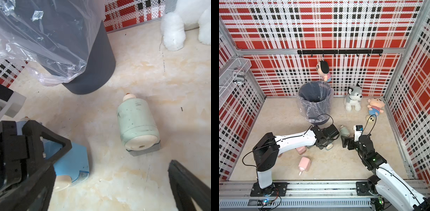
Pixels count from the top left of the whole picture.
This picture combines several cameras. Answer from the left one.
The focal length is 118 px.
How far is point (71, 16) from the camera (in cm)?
21.1
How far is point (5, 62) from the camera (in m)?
0.669
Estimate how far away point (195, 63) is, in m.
0.284
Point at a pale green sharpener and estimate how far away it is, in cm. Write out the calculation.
Pixel: (138, 126)
Opposite edges: (119, 127), (153, 118)
Size in pixels = sqrt((153 - 119)**2 + (127 - 118)**2) = 35 px
Actual size ~ 5.1 cm
Distance = focal length * actual size / size in pixels = 118 * 5.1 / 35 = 17.2 cm
